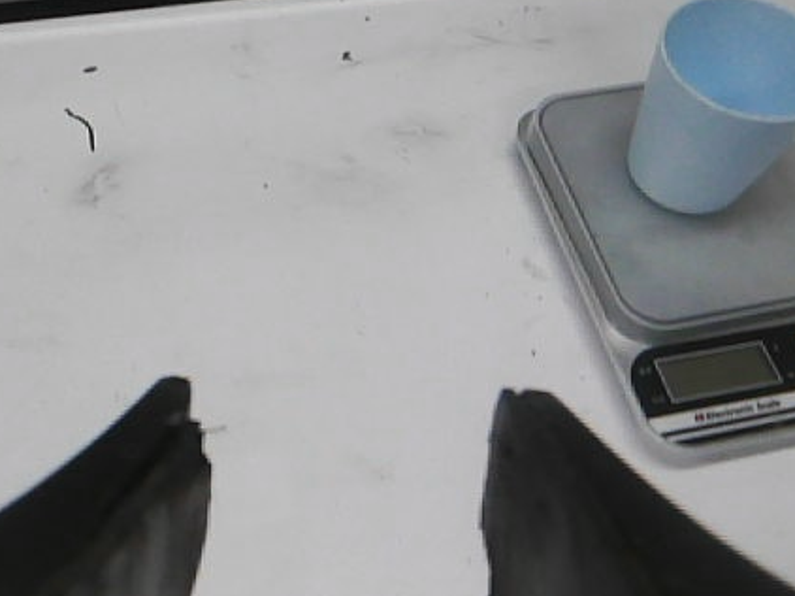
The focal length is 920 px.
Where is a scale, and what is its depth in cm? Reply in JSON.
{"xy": [752, 329], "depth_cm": 43.0}
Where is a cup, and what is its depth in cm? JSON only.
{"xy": [745, 70], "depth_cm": 42.0}
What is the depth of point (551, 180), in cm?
46.0
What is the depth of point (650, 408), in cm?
40.1
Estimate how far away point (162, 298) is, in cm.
44.0
